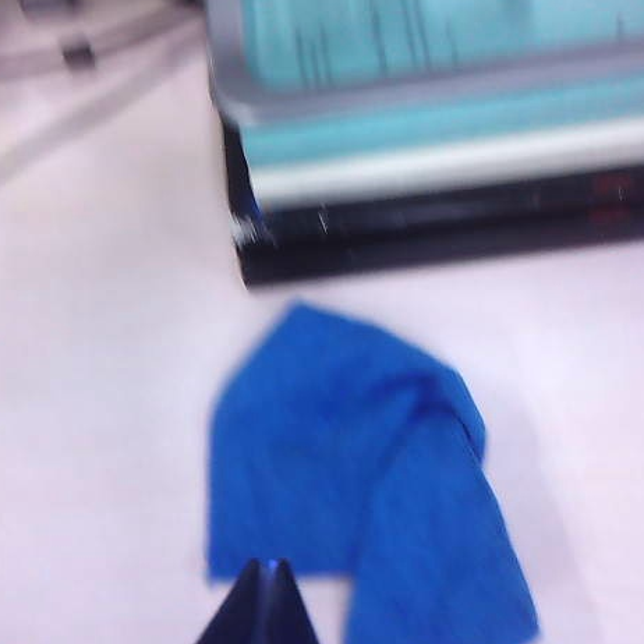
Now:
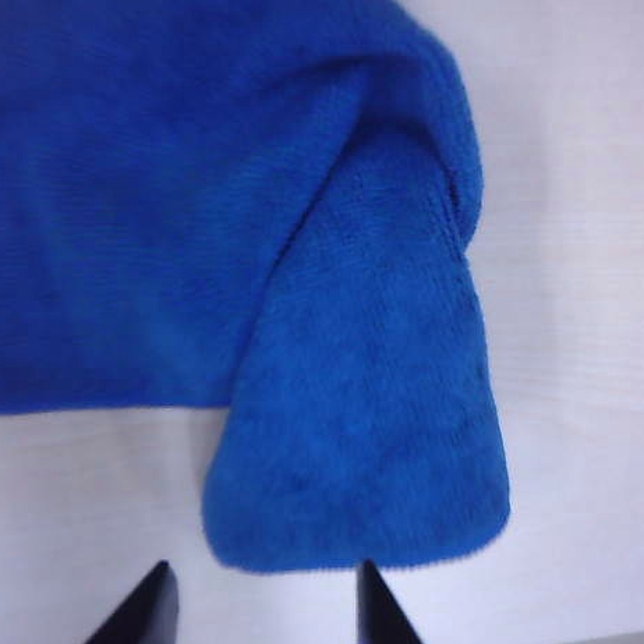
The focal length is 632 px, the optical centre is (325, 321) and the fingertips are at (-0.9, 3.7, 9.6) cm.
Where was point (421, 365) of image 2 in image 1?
[462, 523]
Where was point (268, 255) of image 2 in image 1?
[376, 472]
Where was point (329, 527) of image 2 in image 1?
[419, 636]
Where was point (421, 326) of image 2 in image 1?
[459, 500]
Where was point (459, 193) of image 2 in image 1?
[471, 434]
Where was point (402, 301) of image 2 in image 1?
[447, 488]
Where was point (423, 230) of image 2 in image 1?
[454, 452]
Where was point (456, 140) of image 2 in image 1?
[464, 409]
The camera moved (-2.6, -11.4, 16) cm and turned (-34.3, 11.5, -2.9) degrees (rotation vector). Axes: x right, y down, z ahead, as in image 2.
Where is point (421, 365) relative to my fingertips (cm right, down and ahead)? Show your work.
Same point in image 1: (462, 523)
Lens distortion: small
Without the rotation = (462, 523) rotated by (34.3, -11.5, 2.9) degrees = (328, 135)
Parallax in y = 135 - 365 = -230 px
Pixels from centre = 135 - 321 = -186 px
Depth = (focal length * move down - pixels from centre * move ahead) / parallax = (632 * (-11.4) - (-186) * 16) / (-230) = (-7204.8 - (-2976)) / (-230) = -4228.8 / (-230) = 18.4 cm
Right of the camera = (x - centre x) * depth / focal length = (421 - 325) * 18.4 / 632 = 2.8 cm
Down from the camera = (y - centre y) * depth / focal length = (365 - 321) * 18.4 / 632 = 1.3 cm
From the fingertips = (right, down, depth) - fingertips = (2.8, 1.3, 18.4) - (-0.9, 3.7, 9.6) = (3.7, -2.4, 8.8) cm
Between the fingers? no
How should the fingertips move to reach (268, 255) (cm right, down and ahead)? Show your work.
Same point in image 1: (376, 472)
Lens distortion: small
Without the rotation = (376, 472) rotated by (34.3, -11.5, 2.9) degrees = (246, 78)
Parallax in y = 78 - 255 = -177 px
Pixels from centre = 78 - 321 = -243 px
Depth = (focal length * move down - pixels from centre * move ahead) / parallax = (632 * (-11.4) - (-243) * 16) / (-177) = (-7204.8 - (-3888)) / (-177) = -3316.8 / (-177) = 18.7 cm
Right of the camera = (x - centre x) * depth / focal length = (268 - 325) * 18.7 / 632 = -1.7 cm
Down from the camera = (y - centre y) * depth / focal length = (255 - 321) * 18.7 / 632 = -2.0 cm
From the fingertips = (right, down, depth) - fingertips = (-1.7, -2.0, 18.7) - (-0.9, 3.7, 9.6) = (-0.8, -5.7, 9.1) cm
Between the fingers? no
